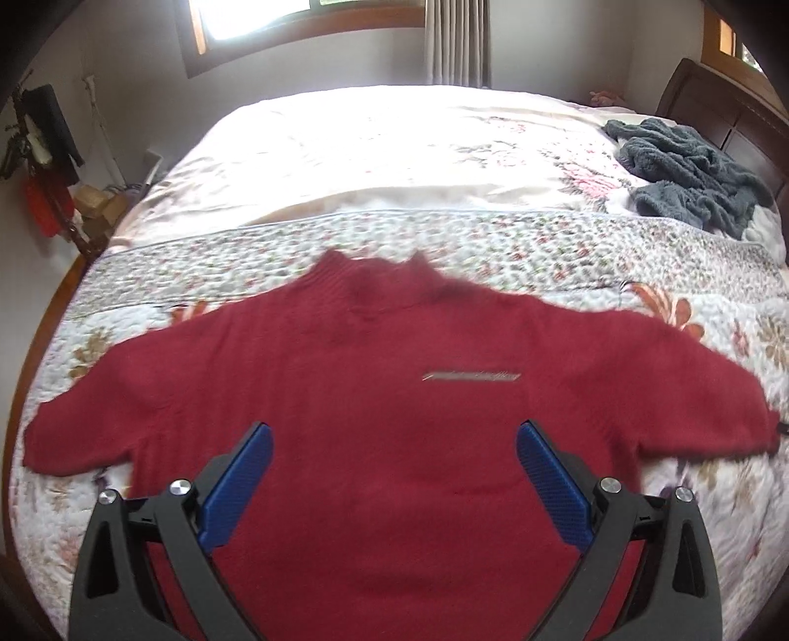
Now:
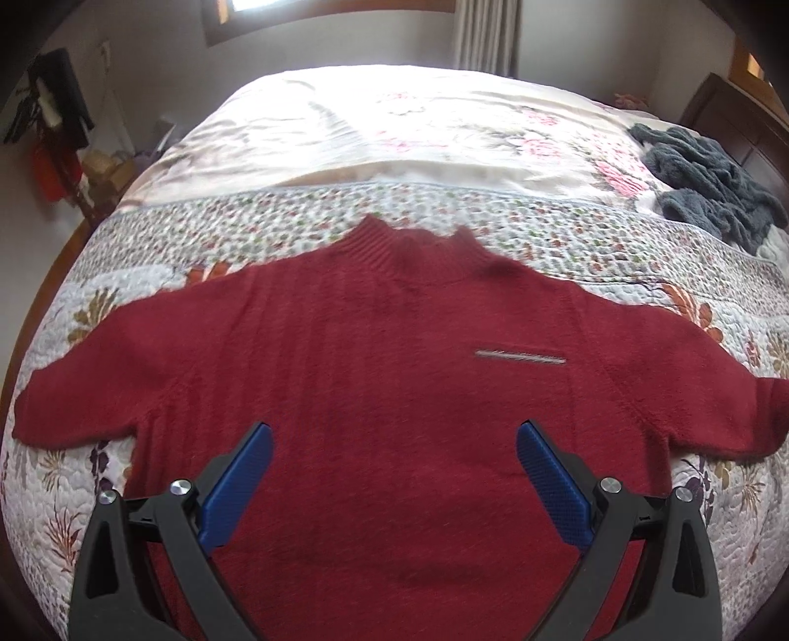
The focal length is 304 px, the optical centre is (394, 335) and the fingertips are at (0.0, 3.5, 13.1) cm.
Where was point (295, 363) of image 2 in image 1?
[264, 393]
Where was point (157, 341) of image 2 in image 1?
[146, 376]
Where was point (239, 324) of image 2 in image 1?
[216, 358]
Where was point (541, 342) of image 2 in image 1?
[494, 360]
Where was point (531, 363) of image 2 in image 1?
[483, 381]
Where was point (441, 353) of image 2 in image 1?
[394, 378]
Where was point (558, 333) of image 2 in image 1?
[513, 349]
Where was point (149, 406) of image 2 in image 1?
[141, 434]
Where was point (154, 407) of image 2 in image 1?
[146, 435]
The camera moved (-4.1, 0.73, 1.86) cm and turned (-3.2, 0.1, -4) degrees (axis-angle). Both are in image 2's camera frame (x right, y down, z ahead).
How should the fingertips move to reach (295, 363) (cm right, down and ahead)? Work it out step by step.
Same point in image 1: (264, 393)
Lens distortion: too large to triangulate
Depth ≈ 23.4 cm
Right of the camera ≈ -8.0 cm
Down from the camera ≈ 2.2 cm
From the fingertips = (right, down, depth) - fingertips = (-8.0, 2.2, 23.4) - (0.0, 3.5, 13.1) = (-8.0, -1.3, 10.3) cm
Between the fingers? no
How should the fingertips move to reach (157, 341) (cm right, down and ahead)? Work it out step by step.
Same point in image 1: (146, 376)
Lens distortion: too large to triangulate
Depth ≈ 23.3 cm
Right of the camera ≈ -23.6 cm
Down from the camera ≈ 0.6 cm
From the fingertips = (right, down, depth) - fingertips = (-23.6, 0.6, 23.3) - (0.0, 3.5, 13.1) = (-23.6, -2.9, 10.2) cm
Between the fingers? no
